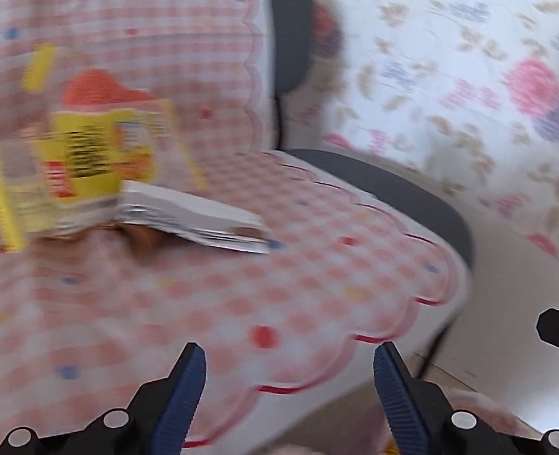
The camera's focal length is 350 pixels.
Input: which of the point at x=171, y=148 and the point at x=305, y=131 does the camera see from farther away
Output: point at x=305, y=131
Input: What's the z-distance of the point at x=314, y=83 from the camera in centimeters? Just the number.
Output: 77.1
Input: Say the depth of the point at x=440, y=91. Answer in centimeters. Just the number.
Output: 59.1
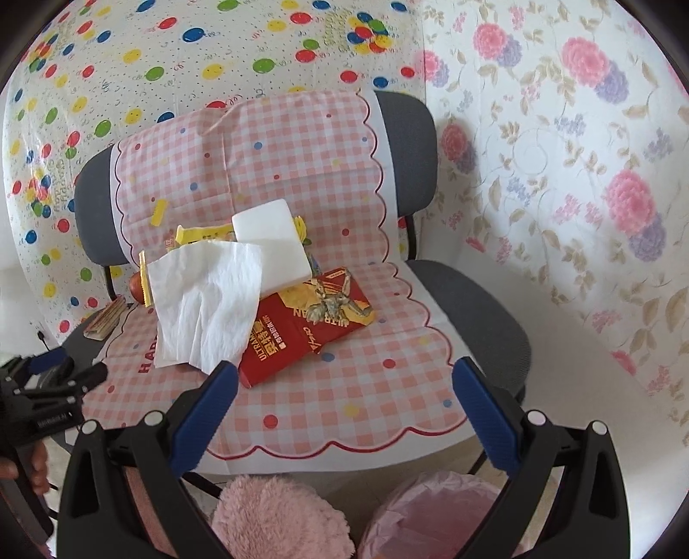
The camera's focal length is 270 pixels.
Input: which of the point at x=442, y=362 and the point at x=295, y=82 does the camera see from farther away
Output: point at x=295, y=82
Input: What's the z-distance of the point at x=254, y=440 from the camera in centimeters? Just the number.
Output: 22.1
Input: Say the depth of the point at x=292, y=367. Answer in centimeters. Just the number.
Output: 29.0
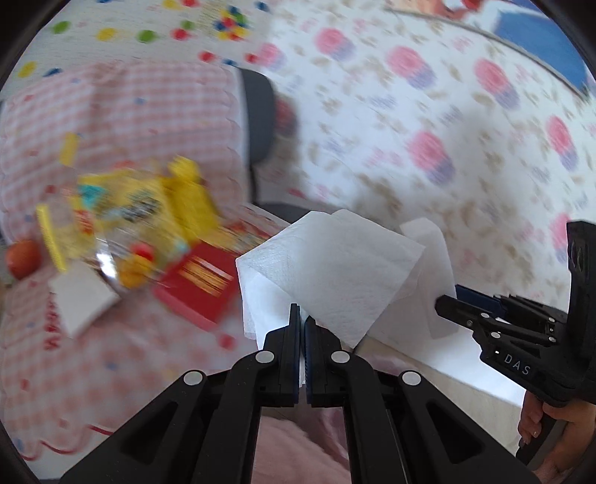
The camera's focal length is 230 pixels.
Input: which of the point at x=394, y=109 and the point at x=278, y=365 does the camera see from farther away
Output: point at x=394, y=109
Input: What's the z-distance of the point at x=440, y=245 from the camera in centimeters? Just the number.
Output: 16.3
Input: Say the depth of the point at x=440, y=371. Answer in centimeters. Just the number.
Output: 70.3
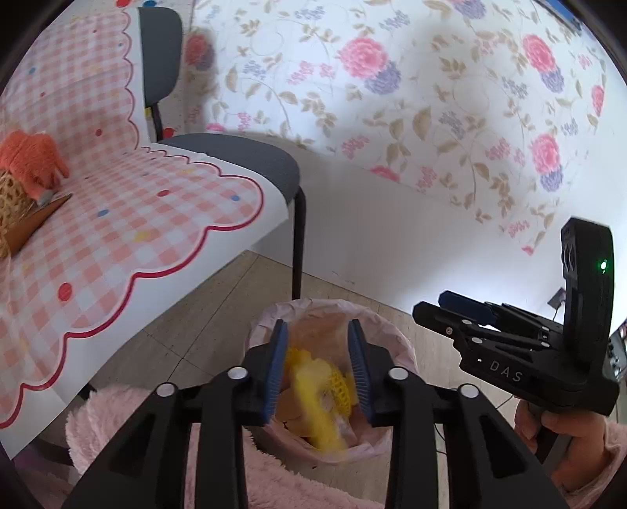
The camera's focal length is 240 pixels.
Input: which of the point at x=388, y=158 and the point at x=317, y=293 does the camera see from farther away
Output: point at x=317, y=293
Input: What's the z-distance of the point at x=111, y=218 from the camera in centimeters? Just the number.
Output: 16.6
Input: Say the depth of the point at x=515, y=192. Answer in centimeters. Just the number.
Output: 43.1
